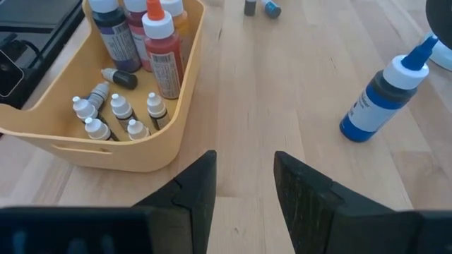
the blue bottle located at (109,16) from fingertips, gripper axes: 5.3 in to the left, then 3.2 in up, then 6.6 in forward
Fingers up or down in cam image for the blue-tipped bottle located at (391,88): Up
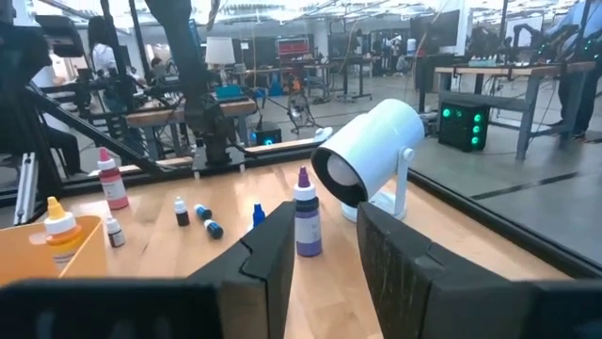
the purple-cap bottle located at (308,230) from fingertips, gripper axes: 0.2 in to the left, then 6.0 in down, then 9.4 in forward
